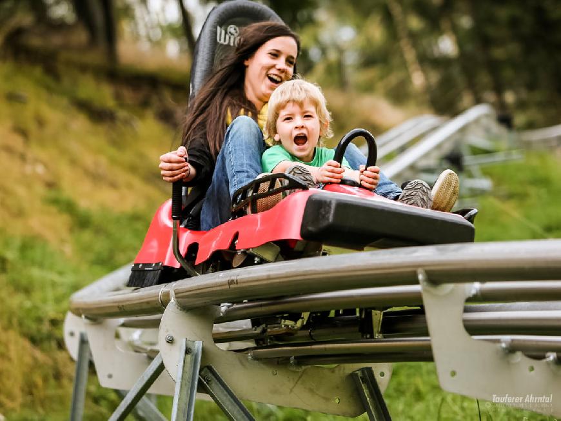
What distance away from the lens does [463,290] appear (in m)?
1.87

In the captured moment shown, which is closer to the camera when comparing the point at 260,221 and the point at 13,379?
the point at 260,221

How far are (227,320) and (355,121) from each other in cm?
1184

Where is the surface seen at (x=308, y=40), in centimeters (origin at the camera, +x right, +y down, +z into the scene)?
(54, -328, 1512)

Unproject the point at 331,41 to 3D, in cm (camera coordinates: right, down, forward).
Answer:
(177, -589, 2738)

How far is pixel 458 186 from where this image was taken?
2334 mm

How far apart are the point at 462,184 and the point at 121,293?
19.0ft

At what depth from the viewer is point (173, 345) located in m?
2.47

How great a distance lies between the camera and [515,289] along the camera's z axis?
185 cm

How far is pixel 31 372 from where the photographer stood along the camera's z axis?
4.86 metres

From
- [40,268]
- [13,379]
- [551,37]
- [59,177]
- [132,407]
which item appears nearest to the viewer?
[132,407]

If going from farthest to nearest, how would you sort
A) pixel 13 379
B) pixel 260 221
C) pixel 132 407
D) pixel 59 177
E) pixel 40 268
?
1. pixel 59 177
2. pixel 40 268
3. pixel 13 379
4. pixel 132 407
5. pixel 260 221

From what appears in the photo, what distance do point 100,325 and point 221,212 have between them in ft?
3.92

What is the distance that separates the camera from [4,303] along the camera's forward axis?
212 inches

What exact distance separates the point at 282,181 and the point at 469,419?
1.87 metres

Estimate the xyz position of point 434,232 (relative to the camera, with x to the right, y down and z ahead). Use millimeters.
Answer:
(413, 58, 2104)

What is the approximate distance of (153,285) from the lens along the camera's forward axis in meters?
2.96

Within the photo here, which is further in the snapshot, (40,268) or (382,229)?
(40,268)

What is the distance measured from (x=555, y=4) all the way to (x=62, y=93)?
38.3 ft

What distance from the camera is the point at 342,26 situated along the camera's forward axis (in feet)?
93.3

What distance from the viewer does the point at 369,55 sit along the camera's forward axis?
899 inches

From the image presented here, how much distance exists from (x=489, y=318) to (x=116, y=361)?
2.08 meters

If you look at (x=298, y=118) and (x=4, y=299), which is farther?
(x=4, y=299)
